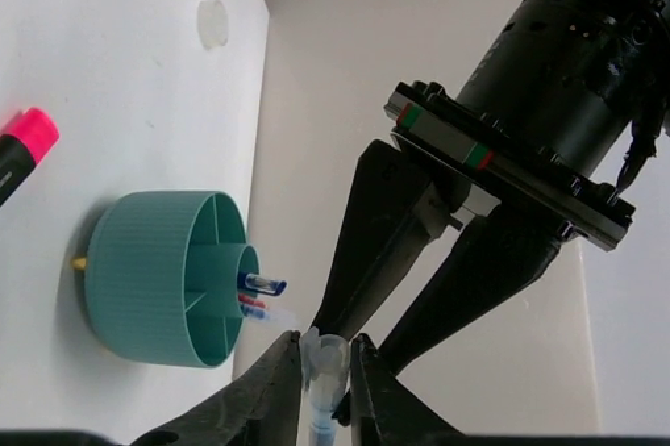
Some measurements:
the teal organizer grasp width: 11.0 cm.
the teal organizer depth (from camera): 37.1 cm.
the pink-capped highlighter observed depth: 30.5 cm.
